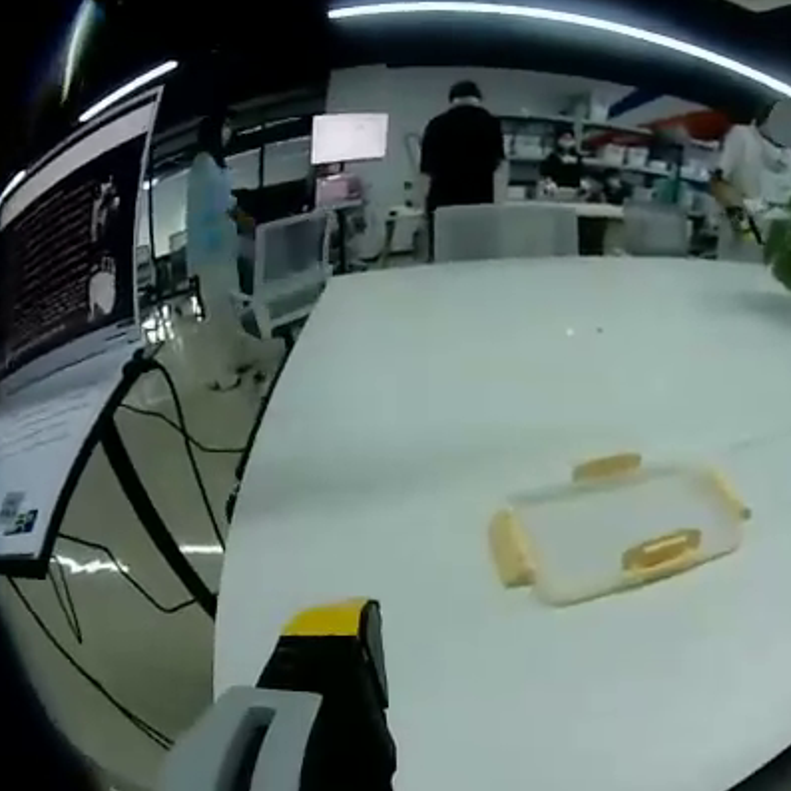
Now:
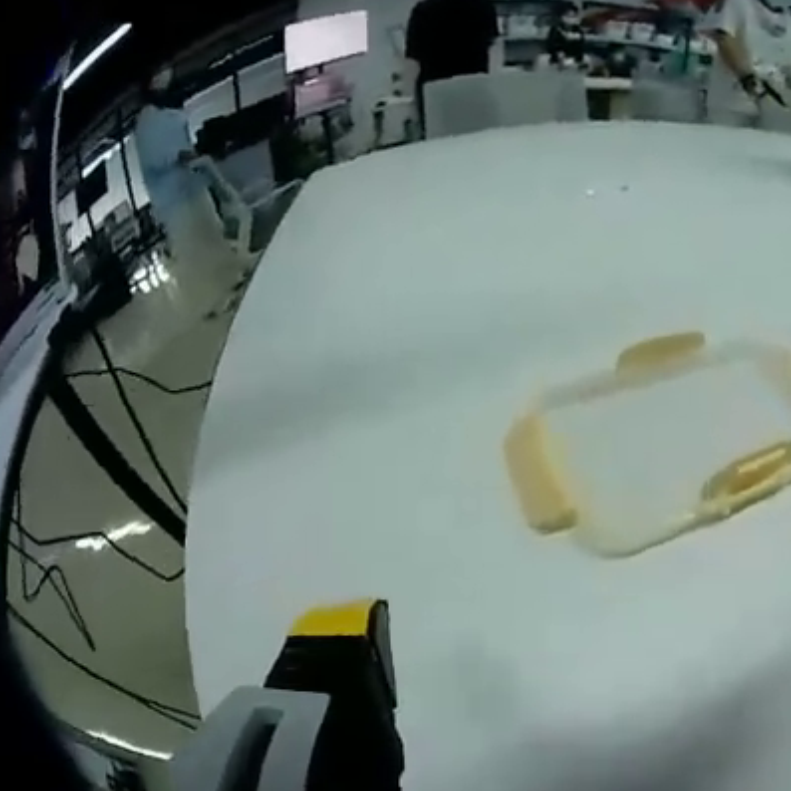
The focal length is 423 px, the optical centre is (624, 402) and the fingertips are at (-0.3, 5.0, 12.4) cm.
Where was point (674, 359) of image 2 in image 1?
[617, 474]
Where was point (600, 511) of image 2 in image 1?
[551, 574]
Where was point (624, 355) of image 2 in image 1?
[577, 470]
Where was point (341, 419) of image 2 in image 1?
[357, 498]
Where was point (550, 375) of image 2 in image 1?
[521, 480]
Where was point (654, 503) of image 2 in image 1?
[591, 569]
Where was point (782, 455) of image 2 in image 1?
[683, 541]
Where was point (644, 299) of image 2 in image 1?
[601, 427]
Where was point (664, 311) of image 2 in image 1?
[615, 437]
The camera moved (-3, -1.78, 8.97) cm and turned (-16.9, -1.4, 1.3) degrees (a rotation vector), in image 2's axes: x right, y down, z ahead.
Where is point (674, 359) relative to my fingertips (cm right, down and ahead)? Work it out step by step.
In image 1: (617, 474)
Lens distortion: small
With the camera's turn undone = (617, 474) rotated by (16.9, 1.4, -1.3) degrees = (628, 348)
Shift in x = 628 − 674 = -46 px
Pixels from centre = 628 − 624 = 4 px
Depth = (focal length × move right − pixels from centre × move ahead) / shift = (423 × (-3) − 4 × 8.97) / (-46) = (-1269 − 35.88) / (-46) = -1304.88 / (-46) = 28.4 cm
Right of the camera = (x − centre x) × depth / focal length = (674 − 624) × 28.4 / 423 = 3.4 cm
Down from the camera = (y − centre y) × depth / focal length = (359 − 402) × 28.4 / 423 = -2.9 cm
Offset = (right, down, depth) − fingertips = (3.4, -2.9, 28.4) − (-0.3, 5.0, 12.4) = (3.7, -7.9, 16.0) cm
Would the fingertips close on that exact spot? no
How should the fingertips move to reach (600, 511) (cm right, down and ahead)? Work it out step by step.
In image 1: (551, 574)
Lens distortion: too large to triangulate
Depth ≈ 20.5 cm
Right of the camera = (x − centre x) × depth / focal length = (600 − 624) × 20.5 / 423 = -1.2 cm
Down from the camera = (y − centre y) × depth / focal length = (511 − 402) × 20.5 / 423 = 5.3 cm
Offset = (right, down, depth) − fingertips = (-1.2, 5.3, 20.5) − (-0.3, 5.0, 12.4) = (-0.9, 0.3, 8.1) cm
Would the fingertips close on that exact spot? no
